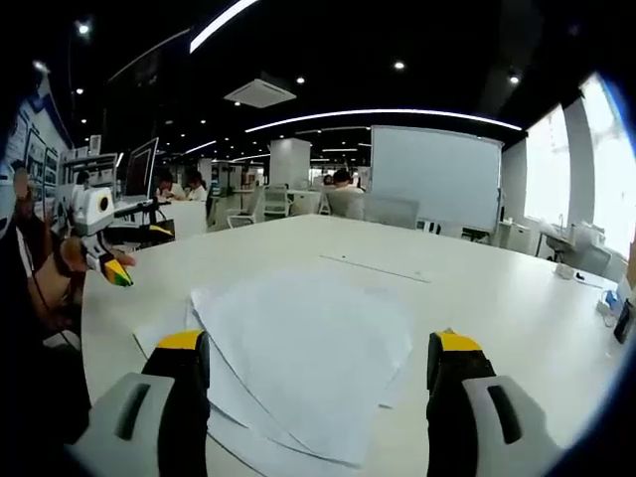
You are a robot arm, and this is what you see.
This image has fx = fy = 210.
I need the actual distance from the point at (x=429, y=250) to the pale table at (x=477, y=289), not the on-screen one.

Somewhere around 0.29 metres.

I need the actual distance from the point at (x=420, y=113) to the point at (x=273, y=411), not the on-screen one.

Somewhere around 4.84 metres.

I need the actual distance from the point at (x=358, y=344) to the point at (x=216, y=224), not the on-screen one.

Somewhere around 2.98 metres.

